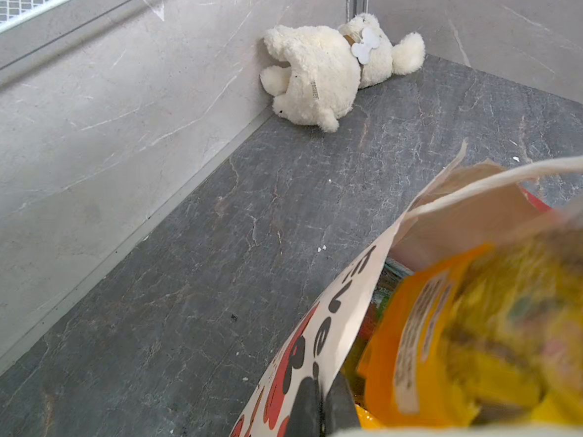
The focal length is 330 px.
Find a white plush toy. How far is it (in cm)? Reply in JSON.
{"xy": [342, 60], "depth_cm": 51.5}
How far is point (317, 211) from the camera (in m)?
0.47
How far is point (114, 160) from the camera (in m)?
0.41
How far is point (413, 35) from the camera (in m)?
0.58
